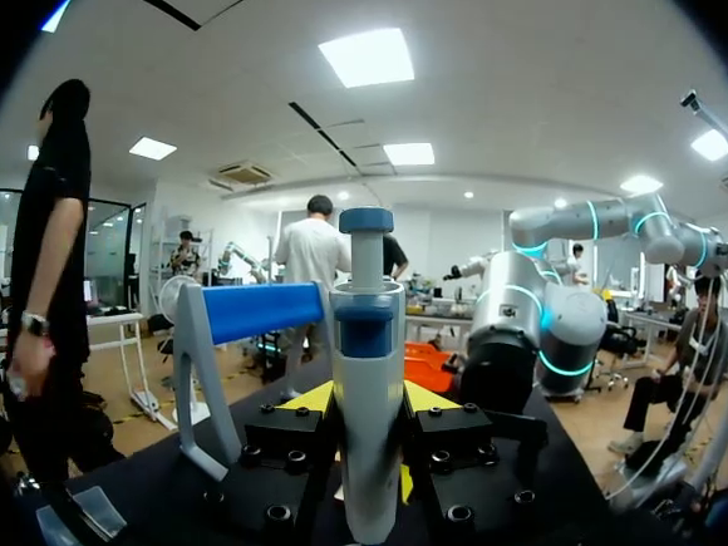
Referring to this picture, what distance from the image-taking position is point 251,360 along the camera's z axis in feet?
8.851

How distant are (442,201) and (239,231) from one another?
172.67 inches

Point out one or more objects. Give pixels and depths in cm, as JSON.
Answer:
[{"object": "pipette", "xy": [369, 397], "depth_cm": 8.4}]

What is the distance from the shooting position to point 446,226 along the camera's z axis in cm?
531.4

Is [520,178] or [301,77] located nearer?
[301,77]

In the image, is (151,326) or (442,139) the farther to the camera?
(442,139)

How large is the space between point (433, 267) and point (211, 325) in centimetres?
534.2

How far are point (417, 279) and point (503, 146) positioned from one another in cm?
246.2

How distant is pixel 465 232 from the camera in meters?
5.205

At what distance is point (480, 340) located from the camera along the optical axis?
0.272m

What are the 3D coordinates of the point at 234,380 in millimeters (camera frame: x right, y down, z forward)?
(-1208, 987, 2117)

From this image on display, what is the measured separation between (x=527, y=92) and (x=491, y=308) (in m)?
2.388

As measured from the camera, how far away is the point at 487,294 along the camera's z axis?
12.81 inches

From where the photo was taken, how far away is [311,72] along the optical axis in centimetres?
168.0

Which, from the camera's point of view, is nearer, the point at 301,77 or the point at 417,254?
the point at 301,77

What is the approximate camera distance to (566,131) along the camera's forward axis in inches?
74.76

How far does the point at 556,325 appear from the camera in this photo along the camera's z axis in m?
0.264

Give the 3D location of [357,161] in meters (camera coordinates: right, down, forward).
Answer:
(-0.102, -1.615, 3.620)
